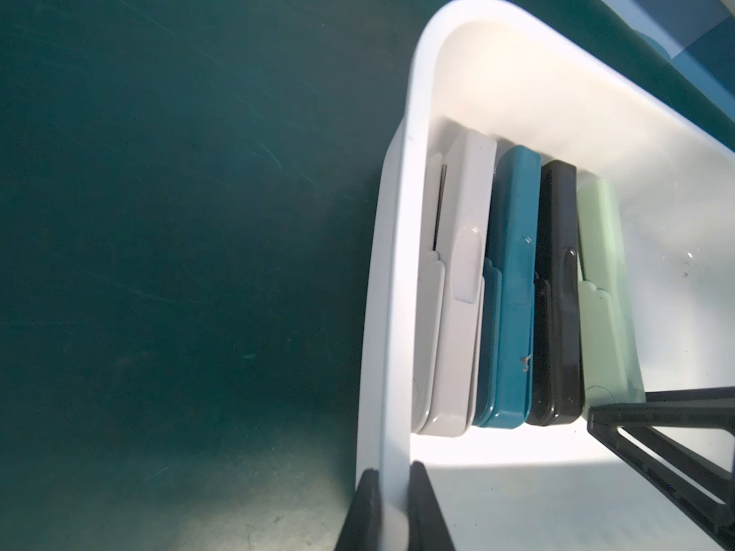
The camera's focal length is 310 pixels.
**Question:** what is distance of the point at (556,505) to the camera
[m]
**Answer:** 0.168m

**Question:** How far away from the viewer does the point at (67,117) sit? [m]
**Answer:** 0.135m

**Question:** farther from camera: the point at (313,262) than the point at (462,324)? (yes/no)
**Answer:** yes

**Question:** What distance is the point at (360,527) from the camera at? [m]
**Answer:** 0.067m

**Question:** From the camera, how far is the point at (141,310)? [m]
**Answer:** 0.134m

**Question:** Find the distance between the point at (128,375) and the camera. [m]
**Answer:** 0.130m

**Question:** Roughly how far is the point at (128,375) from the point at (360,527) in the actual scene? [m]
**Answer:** 0.114m

